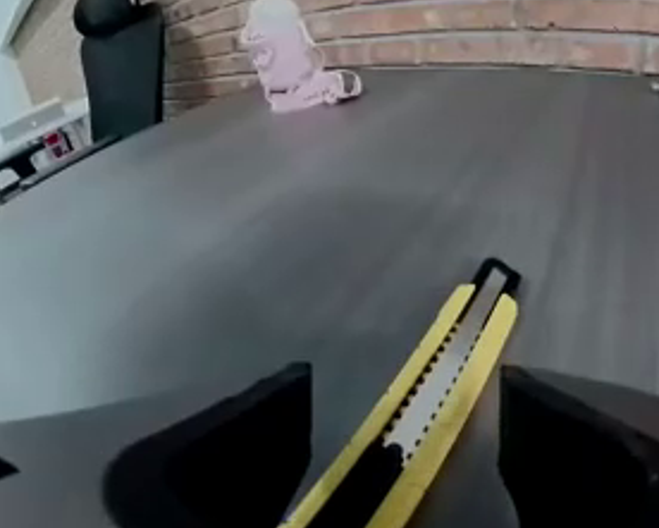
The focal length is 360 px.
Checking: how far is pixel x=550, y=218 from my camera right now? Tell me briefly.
Somewhere near 7.3 inches.
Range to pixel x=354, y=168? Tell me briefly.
Approximately 11.4 inches.
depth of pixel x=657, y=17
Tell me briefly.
About 11.0 inches.
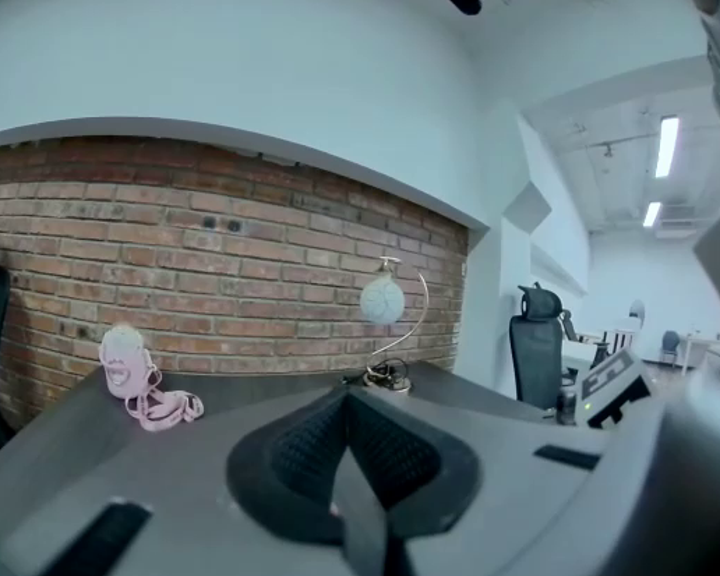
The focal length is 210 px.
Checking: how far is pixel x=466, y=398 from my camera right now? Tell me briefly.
Somewhere near 22.7 inches.
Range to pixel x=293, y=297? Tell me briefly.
Approximately 24.6 inches.
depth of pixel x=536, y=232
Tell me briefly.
About 50.7 inches.
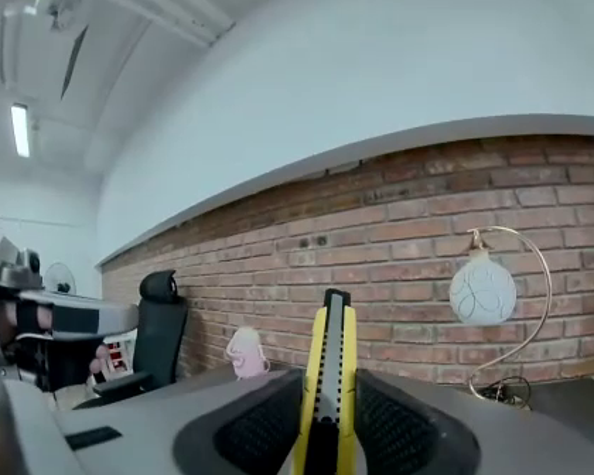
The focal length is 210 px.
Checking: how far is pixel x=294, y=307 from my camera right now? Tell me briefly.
Somewhere near 28.4 inches.
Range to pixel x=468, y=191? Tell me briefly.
Approximately 18.1 inches.
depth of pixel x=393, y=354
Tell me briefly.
About 19.9 inches.
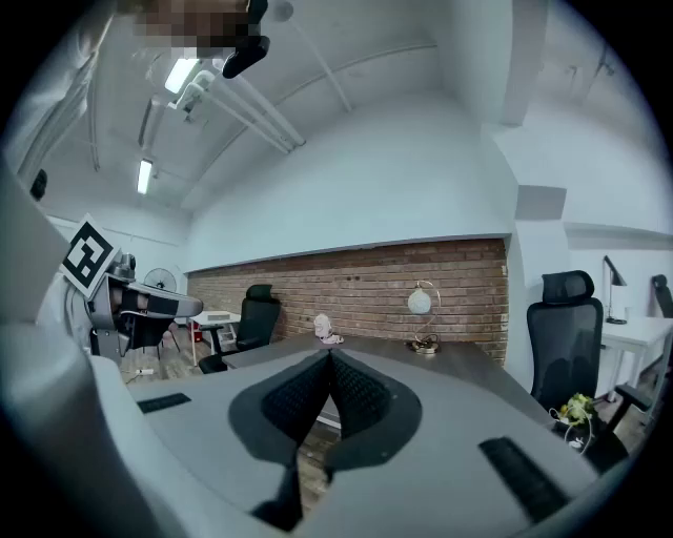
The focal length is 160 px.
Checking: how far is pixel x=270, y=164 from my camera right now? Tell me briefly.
Somewhere near 70.4 inches.
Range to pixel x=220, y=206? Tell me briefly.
Approximately 92.8 inches.
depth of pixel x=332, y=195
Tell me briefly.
About 49.0 inches.
